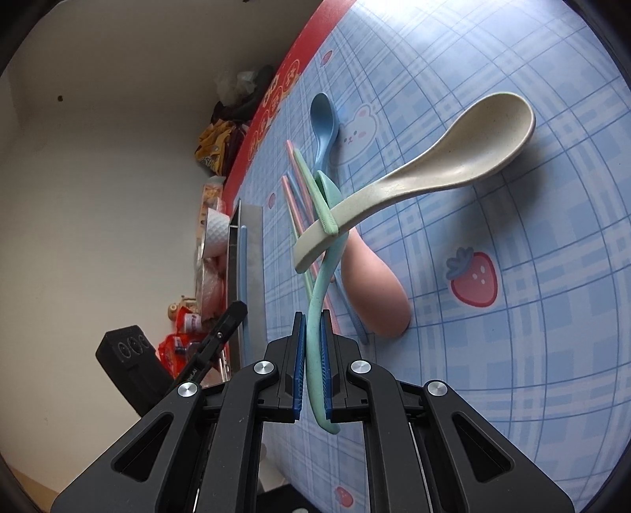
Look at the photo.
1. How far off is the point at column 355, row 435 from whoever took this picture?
approx. 14.4 cm
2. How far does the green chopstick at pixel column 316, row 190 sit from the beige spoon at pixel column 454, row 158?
approx. 7.3 cm
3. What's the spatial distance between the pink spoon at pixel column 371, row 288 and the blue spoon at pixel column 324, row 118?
approx. 16.3 cm
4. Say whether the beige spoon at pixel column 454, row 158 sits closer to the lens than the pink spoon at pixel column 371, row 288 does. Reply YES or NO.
YES
